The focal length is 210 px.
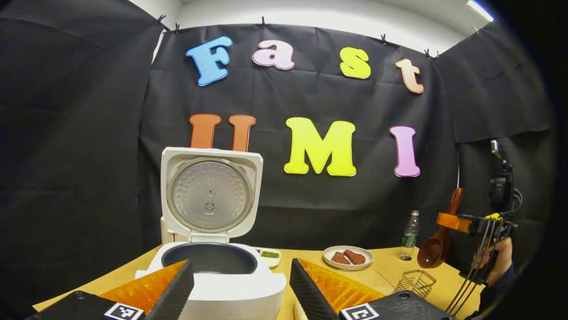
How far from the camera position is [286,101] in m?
0.945

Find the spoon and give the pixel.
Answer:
(439, 240)

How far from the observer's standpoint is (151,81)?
84.6cm

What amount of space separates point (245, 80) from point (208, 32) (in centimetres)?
47.6

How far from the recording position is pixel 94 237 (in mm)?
528

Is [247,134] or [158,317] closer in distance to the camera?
[158,317]

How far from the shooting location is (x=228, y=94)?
93.6 cm

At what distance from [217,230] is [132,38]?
1.117m

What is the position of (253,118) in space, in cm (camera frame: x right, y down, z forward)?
(-13.6, -21.7, 93.0)

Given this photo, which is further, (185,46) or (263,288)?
(185,46)

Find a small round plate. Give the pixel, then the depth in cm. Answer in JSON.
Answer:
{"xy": [348, 256], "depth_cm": 68.2}

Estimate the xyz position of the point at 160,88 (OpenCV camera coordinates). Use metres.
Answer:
(-0.600, -0.422, 0.859)

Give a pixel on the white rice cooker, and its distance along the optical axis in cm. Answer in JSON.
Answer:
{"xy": [225, 300], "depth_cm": 18.3}

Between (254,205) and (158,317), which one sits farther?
(254,205)

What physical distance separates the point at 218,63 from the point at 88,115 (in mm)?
698

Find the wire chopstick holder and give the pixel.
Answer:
[415, 281]

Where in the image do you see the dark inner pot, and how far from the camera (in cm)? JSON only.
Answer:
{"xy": [209, 258], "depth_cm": 39.7}

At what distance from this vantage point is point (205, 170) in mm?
414

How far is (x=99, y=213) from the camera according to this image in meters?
0.576

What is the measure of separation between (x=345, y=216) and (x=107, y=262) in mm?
1115

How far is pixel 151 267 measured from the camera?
25.6 centimetres

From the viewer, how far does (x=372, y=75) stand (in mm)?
968
